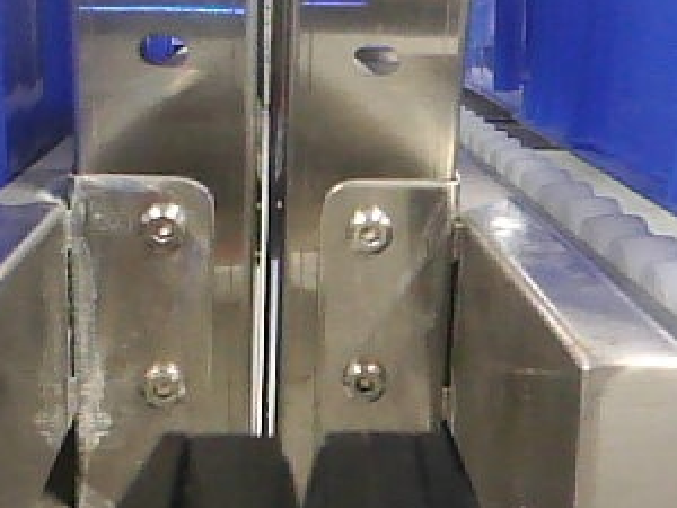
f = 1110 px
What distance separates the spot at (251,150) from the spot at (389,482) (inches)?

8.3 in

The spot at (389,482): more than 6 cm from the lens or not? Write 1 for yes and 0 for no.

1

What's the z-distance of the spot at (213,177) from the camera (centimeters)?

30.0 cm

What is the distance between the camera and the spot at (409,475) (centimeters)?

9.8 cm

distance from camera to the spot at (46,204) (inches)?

11.7 in

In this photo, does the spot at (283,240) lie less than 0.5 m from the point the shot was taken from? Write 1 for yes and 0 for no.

1

